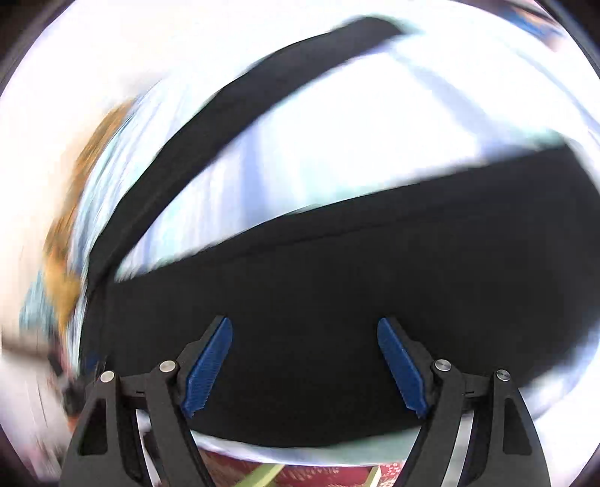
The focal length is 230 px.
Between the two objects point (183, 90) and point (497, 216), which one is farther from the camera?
point (183, 90)

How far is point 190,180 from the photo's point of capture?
0.278 metres

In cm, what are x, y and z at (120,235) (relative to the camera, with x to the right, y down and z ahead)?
(-37.1, -4.5, 35.9)

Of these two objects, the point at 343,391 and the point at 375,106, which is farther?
the point at 375,106

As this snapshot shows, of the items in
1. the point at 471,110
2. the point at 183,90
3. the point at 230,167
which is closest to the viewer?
the point at 471,110

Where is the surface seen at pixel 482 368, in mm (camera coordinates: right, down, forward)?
(96, 59, 84)

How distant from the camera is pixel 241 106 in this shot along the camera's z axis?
0.884 ft

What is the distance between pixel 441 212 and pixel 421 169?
4.0cm

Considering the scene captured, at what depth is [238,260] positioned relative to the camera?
183mm

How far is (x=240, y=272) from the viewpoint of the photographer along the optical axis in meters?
0.178

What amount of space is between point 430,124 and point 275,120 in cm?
16.7

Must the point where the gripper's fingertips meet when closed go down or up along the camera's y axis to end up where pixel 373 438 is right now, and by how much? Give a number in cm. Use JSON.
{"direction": "down", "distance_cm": 6.8}

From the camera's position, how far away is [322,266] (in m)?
0.147

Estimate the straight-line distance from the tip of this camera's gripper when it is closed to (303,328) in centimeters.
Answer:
1.4

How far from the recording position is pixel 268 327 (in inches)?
5.97

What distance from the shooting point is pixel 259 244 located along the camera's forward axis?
7.02 inches

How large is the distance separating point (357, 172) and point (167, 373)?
0.172 meters

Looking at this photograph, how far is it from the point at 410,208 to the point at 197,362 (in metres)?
0.140

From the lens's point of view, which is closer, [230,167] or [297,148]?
[297,148]

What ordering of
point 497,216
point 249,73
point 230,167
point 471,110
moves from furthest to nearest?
point 249,73
point 230,167
point 471,110
point 497,216

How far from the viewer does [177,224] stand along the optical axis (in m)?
0.269

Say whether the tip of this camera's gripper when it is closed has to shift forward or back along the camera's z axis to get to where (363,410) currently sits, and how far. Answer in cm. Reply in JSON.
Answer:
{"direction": "back", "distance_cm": 2.2}

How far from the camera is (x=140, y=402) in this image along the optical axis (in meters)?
0.054

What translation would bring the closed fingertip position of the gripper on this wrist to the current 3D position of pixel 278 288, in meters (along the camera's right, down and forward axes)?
(-0.017, -0.015, 0.028)

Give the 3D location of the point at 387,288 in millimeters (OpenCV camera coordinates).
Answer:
(49, 18, 125)

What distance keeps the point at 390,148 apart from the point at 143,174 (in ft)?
1.502
